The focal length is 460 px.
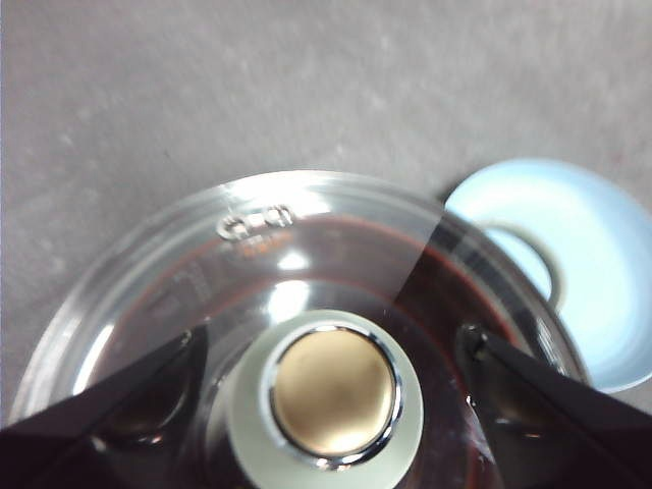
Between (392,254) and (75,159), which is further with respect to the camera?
(75,159)

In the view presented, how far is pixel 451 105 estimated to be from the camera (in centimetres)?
47.6

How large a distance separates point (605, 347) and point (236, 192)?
1.014ft

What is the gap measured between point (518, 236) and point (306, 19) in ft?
1.231

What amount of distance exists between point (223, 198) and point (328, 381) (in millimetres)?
130

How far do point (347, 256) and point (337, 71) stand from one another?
0.284 m

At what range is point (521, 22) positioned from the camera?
0.547m

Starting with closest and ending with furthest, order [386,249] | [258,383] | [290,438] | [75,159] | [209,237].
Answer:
[290,438], [258,383], [209,237], [386,249], [75,159]

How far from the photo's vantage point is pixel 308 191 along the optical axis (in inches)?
10.05

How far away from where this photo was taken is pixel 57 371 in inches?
7.90

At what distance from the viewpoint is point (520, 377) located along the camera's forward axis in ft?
0.317

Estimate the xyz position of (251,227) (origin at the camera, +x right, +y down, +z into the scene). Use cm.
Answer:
(-4.5, -1.0, 25.2)

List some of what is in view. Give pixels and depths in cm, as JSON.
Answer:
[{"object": "knob", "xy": [333, 392], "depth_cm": 15.1}]

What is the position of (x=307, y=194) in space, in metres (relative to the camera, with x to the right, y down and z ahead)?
(-0.015, -0.028, 0.255)

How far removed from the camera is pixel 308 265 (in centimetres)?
27.7

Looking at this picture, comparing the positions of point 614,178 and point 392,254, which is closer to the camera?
point 392,254

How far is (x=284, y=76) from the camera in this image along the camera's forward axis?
475mm

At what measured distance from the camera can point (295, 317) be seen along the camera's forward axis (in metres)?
0.173
